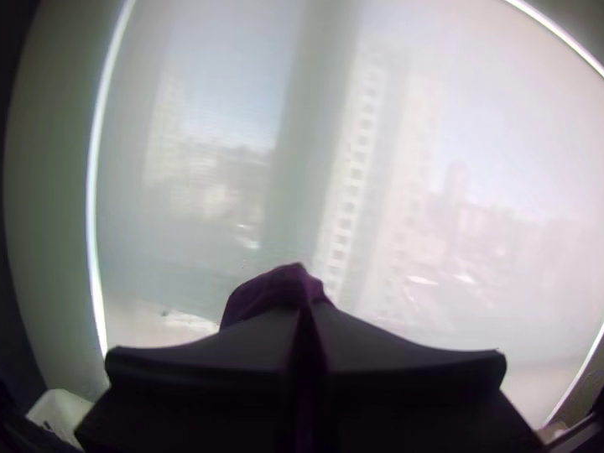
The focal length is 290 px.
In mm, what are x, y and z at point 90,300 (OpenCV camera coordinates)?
(-638, 219, 679)

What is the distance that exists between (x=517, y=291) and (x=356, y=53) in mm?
760

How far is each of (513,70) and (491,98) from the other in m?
0.14

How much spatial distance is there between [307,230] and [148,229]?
1.231ft

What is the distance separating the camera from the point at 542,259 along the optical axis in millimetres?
626

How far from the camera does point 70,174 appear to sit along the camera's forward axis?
0.61 m

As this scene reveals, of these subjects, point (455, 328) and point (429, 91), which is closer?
point (429, 91)

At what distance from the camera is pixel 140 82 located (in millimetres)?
557

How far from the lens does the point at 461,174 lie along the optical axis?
588 millimetres

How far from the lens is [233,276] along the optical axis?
2.093 feet

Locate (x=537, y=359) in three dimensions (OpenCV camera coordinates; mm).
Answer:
(847, 473, 698)

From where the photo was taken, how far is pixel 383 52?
21.35 inches

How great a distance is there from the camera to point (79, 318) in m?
0.70

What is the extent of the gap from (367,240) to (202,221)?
0.36 meters

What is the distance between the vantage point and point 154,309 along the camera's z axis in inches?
26.05

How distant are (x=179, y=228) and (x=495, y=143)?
777 mm

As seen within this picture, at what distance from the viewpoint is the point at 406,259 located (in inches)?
24.79

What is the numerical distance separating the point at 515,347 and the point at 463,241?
18.55 inches

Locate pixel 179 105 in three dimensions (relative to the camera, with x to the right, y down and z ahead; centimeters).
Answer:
(-27.3, -27.3, 56.8)

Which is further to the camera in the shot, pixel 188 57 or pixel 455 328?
pixel 455 328

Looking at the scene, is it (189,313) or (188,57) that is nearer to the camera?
(188,57)
